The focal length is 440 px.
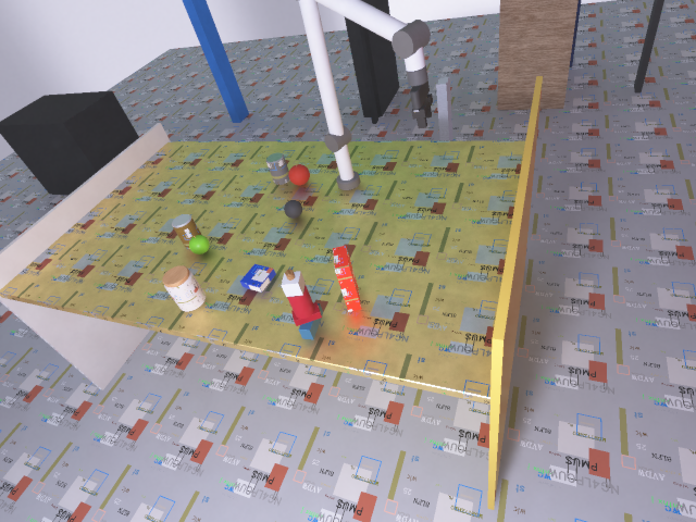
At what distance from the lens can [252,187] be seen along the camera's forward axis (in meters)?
1.830

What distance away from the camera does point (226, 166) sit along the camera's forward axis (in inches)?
79.05

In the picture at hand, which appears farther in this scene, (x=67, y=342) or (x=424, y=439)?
(x=67, y=342)

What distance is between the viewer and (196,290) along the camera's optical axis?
4.416 feet

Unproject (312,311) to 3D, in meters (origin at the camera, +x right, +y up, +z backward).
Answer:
(-0.094, -0.134, -1.166)

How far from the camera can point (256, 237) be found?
1.578 m

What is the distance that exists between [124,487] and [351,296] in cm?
133.3

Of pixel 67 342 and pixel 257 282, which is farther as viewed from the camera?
pixel 67 342

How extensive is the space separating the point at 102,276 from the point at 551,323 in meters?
1.799

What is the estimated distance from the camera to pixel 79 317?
6.515 ft

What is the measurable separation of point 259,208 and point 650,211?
76.75 inches

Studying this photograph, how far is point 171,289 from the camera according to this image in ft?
4.270

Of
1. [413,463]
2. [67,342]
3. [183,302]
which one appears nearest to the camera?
[183,302]

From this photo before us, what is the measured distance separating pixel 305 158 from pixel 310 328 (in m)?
0.980

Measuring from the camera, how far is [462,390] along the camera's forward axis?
100.1 cm

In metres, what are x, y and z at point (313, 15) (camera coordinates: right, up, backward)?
(-0.098, 0.704, -1.266)

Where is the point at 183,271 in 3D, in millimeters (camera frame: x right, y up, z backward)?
(-494, -31, -1322)

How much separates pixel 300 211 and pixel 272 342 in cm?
54.4

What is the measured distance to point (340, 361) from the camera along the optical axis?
3.693ft

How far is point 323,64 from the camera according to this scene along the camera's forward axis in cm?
136.2

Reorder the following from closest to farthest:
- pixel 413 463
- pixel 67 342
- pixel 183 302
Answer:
pixel 183 302 < pixel 413 463 < pixel 67 342

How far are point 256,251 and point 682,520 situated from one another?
155.7cm

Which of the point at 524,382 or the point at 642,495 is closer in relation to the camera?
the point at 642,495
